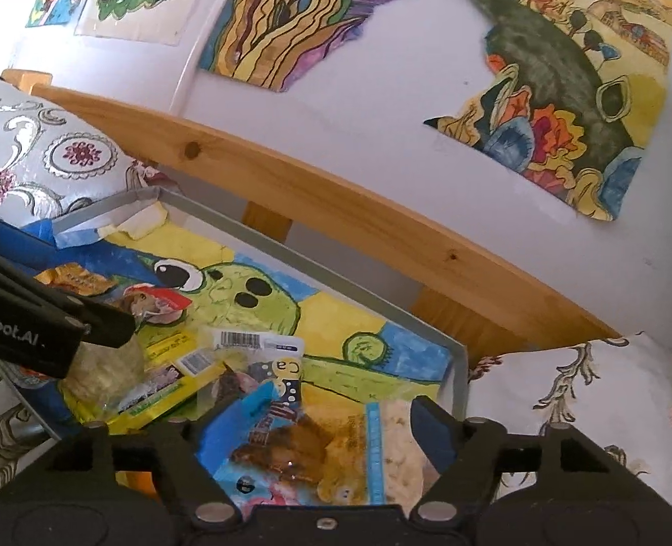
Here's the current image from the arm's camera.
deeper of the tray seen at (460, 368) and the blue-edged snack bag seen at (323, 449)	The tray.
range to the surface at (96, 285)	25 cm.
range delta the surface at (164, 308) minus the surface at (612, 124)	-7 cm.
